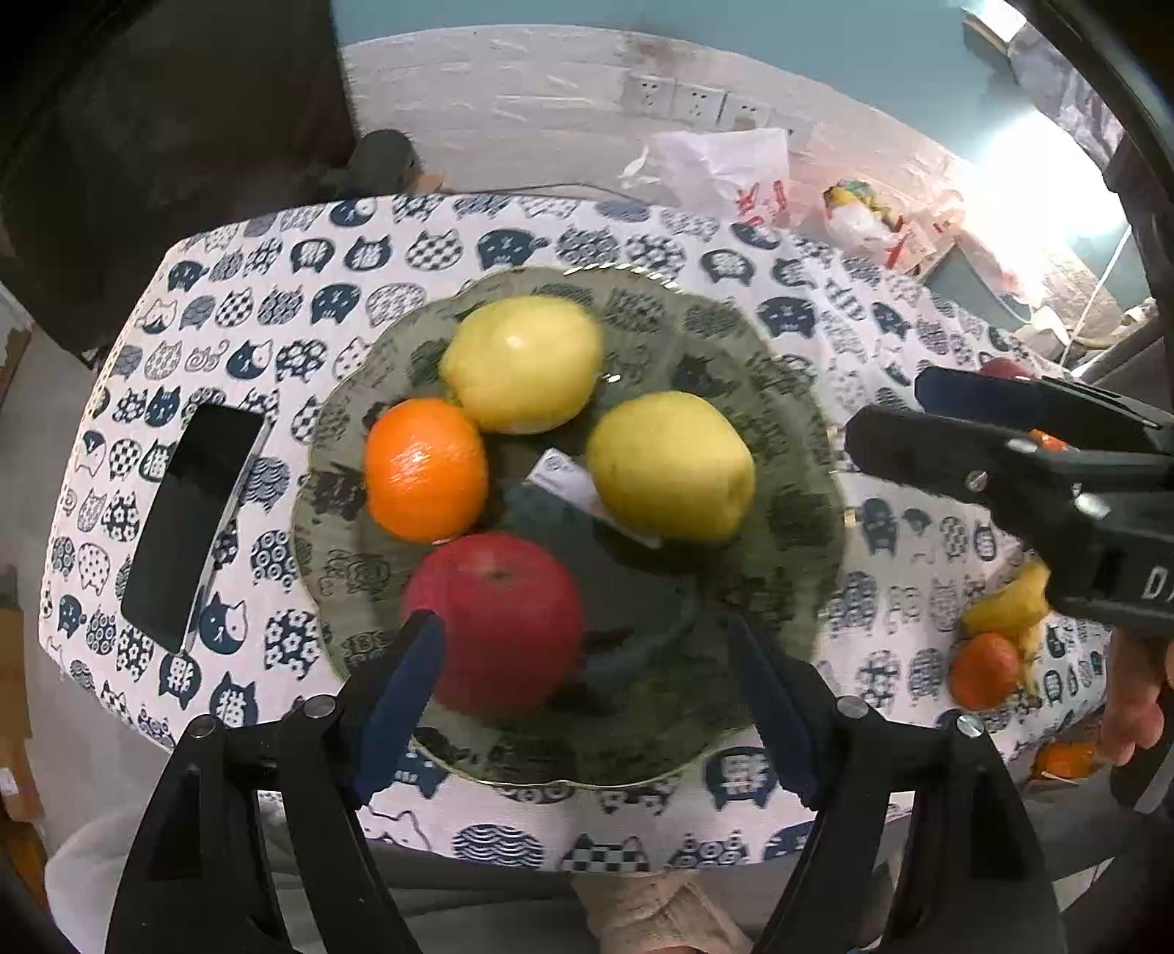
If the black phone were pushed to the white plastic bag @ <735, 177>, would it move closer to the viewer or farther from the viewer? Farther
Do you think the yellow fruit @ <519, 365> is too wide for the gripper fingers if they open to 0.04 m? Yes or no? Yes
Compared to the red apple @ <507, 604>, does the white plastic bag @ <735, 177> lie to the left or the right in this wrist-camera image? Right
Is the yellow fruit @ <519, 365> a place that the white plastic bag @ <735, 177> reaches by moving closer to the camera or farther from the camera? Closer
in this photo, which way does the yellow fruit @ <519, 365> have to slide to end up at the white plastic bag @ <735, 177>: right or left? Right
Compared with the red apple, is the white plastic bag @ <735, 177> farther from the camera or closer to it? Farther
